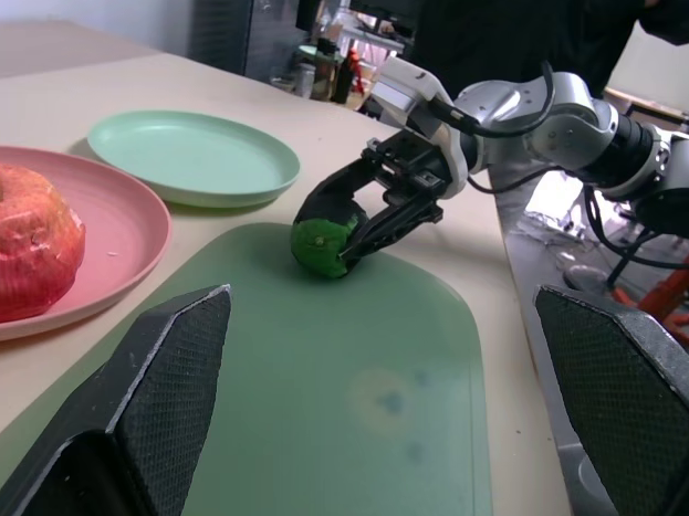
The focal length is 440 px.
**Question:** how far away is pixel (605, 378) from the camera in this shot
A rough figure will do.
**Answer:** Looks like 3 inches.

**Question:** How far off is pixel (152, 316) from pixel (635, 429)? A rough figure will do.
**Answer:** 3 inches or so.

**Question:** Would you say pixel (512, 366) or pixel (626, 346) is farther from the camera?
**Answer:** Farther: pixel (512, 366)

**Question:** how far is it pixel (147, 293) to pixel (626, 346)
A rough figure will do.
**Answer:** 10 inches or so.

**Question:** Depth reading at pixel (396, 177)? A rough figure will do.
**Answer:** I'd say 13 inches.

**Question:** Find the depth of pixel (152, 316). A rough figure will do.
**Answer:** Its depth is about 3 inches.

